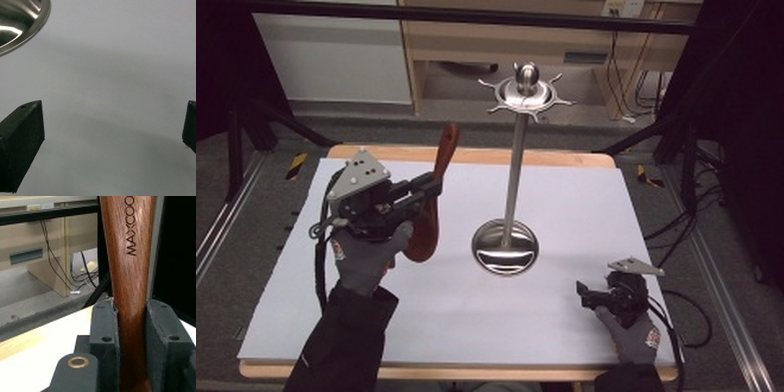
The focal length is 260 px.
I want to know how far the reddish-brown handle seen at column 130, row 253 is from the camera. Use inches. Around 3.6 in.
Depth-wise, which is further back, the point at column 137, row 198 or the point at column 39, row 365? The point at column 39, row 365.
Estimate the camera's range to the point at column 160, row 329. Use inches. Around 3.2 in.
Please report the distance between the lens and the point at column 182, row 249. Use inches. Around 52.5 in.
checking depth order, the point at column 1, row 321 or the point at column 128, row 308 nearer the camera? The point at column 128, row 308.
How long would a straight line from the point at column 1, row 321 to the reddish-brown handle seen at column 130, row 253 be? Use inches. Around 65.2 in.
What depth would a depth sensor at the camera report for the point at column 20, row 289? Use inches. Around 78.2 in.
